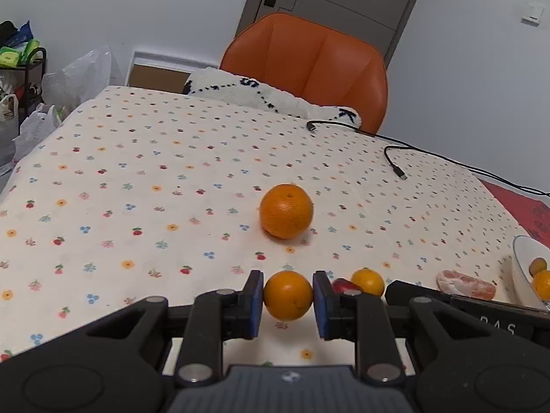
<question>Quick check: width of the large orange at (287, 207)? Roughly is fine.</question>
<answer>I'd say 4 cm.</answer>
